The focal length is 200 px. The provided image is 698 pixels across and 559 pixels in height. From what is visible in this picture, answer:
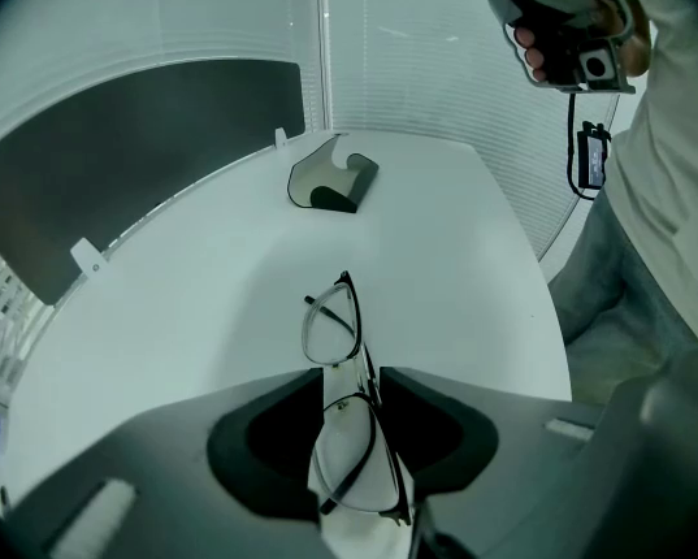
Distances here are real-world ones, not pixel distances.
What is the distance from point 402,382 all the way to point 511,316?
0.419 ft

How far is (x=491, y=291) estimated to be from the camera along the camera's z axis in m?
0.15

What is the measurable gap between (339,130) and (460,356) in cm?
84.2

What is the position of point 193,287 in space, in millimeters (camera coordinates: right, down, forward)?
(-150, 9, 161)

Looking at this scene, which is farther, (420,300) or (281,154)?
(281,154)

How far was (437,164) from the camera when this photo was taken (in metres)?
0.38

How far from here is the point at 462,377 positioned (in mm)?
110

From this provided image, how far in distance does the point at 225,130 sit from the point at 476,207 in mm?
506

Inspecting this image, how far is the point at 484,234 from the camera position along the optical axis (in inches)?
8.12

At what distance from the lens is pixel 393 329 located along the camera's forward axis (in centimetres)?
13.4

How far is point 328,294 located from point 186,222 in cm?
25.4

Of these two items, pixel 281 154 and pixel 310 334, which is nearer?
pixel 310 334

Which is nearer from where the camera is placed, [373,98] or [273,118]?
[273,118]

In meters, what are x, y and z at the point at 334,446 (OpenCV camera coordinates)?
(-0.009, 0.097, 0.094)

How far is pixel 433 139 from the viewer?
22.77 inches

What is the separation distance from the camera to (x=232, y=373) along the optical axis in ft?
0.37

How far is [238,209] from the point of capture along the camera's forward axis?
250mm
